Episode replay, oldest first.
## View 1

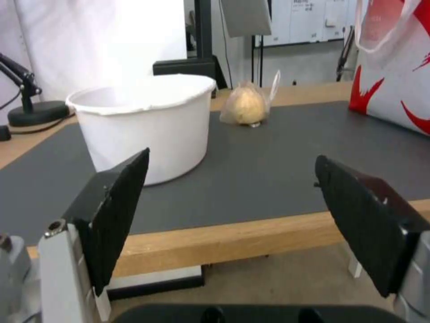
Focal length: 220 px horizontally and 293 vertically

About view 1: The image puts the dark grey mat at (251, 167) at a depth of 35.0 cm.
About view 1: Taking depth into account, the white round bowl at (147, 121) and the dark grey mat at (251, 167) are 16.7 cm apart.
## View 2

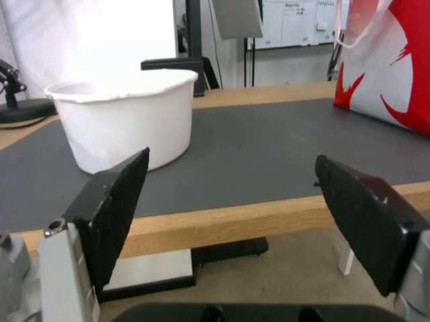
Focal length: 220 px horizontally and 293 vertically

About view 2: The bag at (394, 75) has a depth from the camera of 37.9 cm.
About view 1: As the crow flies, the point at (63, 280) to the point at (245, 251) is 20.8 cm.
